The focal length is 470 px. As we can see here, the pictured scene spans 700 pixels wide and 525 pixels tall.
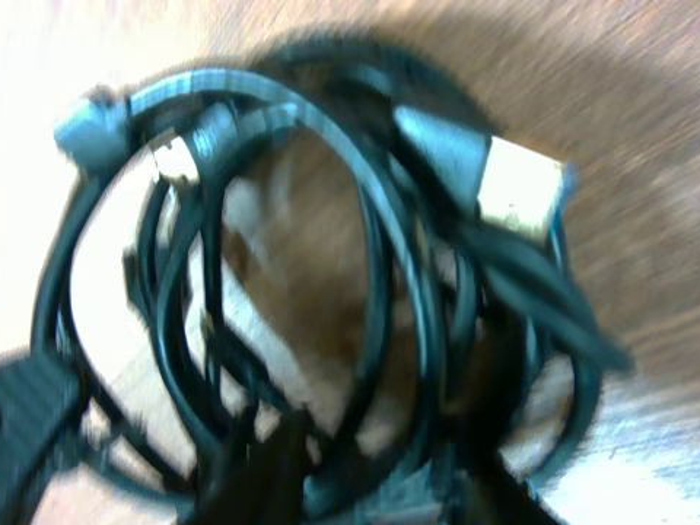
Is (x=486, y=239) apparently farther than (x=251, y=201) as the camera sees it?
No

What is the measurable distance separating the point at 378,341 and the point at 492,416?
3.1 cm

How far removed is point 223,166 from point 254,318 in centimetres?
6.3

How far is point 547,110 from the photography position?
97 millimetres

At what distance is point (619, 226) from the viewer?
0.301ft

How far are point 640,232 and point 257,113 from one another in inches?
3.51

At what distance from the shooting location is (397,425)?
13.7cm

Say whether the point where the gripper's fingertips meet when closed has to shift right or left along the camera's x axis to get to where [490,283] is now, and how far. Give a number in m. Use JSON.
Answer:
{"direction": "right", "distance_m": 0.022}

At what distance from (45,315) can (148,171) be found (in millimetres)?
84

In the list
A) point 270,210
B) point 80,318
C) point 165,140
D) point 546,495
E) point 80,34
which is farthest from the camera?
point 80,318

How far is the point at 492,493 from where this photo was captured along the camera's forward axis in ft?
0.21

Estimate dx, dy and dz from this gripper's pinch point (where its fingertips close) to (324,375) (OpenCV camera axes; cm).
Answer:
(-1.3, 0.2, 5.9)

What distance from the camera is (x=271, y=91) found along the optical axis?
0.11 meters

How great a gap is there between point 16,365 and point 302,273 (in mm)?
77

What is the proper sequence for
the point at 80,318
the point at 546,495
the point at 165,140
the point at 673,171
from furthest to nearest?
the point at 80,318 → the point at 165,140 → the point at 546,495 → the point at 673,171

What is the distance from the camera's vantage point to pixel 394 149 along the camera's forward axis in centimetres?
9.5

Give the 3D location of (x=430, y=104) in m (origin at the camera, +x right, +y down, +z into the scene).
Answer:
(0.016, -0.032, 0.093)

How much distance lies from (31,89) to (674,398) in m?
0.32

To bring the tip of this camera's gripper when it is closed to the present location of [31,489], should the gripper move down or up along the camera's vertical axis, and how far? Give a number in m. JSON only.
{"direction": "down", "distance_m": 0.018}

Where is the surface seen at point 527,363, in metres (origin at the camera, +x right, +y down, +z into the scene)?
(0.036, 0.020, 0.093)

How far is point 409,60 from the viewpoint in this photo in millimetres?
112

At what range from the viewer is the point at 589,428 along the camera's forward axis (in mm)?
101

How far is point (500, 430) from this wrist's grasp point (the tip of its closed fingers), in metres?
0.03

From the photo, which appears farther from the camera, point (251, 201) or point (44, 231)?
point (44, 231)

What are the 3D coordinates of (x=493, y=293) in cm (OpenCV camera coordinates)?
(2.8, 0.6, 9.2)

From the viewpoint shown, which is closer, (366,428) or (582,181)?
(582,181)

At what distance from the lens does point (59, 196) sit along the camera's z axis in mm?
266
